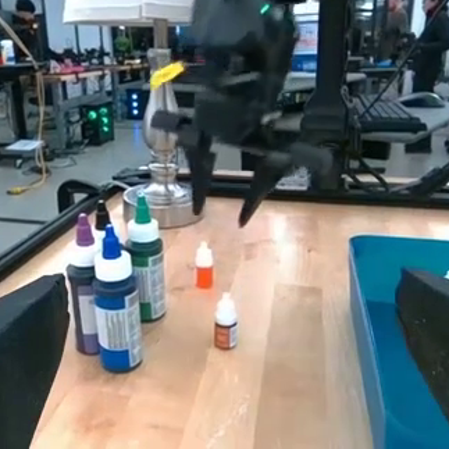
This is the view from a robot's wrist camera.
**Question:** How wide does the hand have to open to take the food coloring bottle at (117, 303) (centimetres)? Digits only.
**Answer:** 3.2

**Question:** Estimate the camera's range to the food coloring bottle at (117, 303). I need it in centimetres. Digits only.
**Answer:** 33.7

**Question:** What is the length of the food coloring bottle at (117, 303) at its widest or tallest, whichever is longer (centimetres)? Digits only.
**Answer:** 11.7

